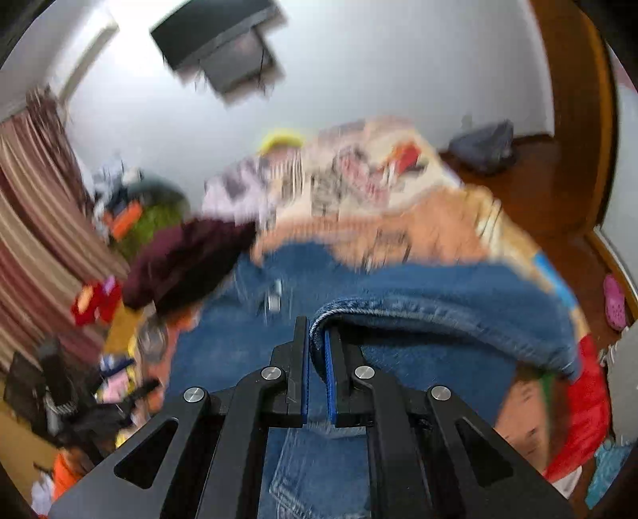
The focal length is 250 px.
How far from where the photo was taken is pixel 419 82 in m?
1.081

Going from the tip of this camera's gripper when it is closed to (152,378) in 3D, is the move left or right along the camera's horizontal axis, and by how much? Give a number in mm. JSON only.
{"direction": "left", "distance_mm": 183}

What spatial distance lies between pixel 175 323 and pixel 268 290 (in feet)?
0.956

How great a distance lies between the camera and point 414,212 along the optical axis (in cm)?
41.5

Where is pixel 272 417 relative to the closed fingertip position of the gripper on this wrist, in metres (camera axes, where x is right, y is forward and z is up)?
(-0.013, -0.066, -0.010)

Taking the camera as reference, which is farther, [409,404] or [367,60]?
[367,60]

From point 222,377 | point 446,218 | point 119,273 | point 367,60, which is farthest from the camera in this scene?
point 119,273

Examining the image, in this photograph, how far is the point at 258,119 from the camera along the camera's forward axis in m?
1.333

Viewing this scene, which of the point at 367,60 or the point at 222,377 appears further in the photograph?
the point at 367,60

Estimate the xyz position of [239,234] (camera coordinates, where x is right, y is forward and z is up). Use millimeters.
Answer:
(-145, 486, 62)

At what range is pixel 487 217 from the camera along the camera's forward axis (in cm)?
31.3

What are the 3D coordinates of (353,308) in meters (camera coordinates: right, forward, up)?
(0.019, 0.104, -0.019)

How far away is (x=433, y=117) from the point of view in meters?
1.241

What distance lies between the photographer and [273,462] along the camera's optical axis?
180 millimetres

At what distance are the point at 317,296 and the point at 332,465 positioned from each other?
212mm

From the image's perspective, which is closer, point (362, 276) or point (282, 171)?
point (362, 276)

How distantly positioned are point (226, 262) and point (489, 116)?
1867 mm

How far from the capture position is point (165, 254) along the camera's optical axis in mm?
398

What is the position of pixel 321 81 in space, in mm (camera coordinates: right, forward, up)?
(66, 1150, 1073)

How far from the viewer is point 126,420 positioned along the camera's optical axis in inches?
5.91

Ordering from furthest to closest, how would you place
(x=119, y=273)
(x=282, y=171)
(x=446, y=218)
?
(x=119, y=273) > (x=282, y=171) > (x=446, y=218)

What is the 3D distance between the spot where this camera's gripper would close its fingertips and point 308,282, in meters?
0.224

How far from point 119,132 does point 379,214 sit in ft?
6.725

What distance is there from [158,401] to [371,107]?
5.462 ft

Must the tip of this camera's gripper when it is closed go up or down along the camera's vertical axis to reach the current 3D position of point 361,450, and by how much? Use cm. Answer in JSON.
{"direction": "down", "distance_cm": 11.8}

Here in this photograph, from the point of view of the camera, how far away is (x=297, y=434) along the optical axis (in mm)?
199

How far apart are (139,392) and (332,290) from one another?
26.8 cm
